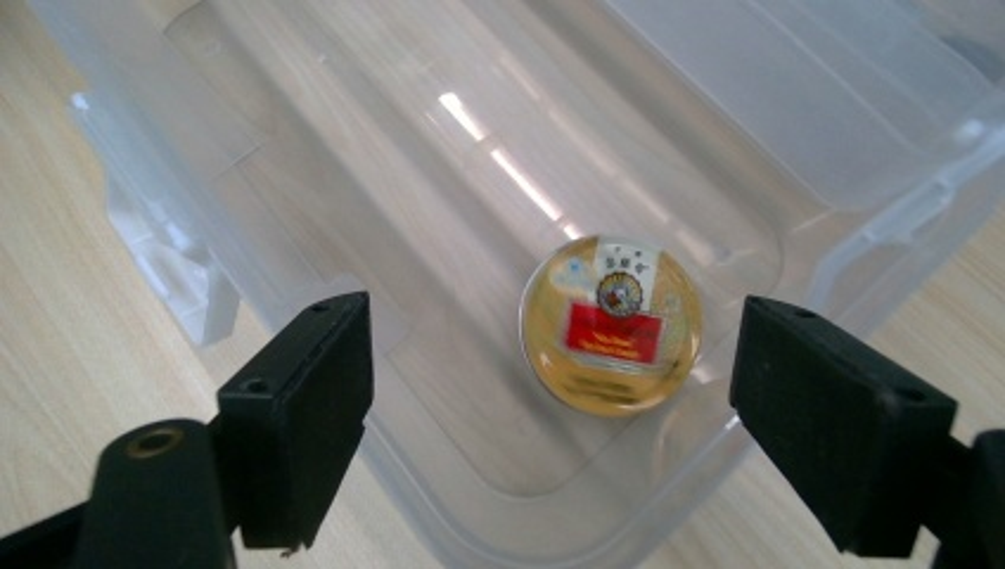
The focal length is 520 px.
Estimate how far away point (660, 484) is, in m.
0.213
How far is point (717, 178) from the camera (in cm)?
24.8
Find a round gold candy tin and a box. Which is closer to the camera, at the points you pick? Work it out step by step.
Round gold candy tin: pixel (612, 307), depth ≈ 18.6 cm
Box: pixel (378, 148), depth ≈ 25.3 cm
Depths: 18.6 < 25.3
Closer: round gold candy tin
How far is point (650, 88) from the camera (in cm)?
26.0
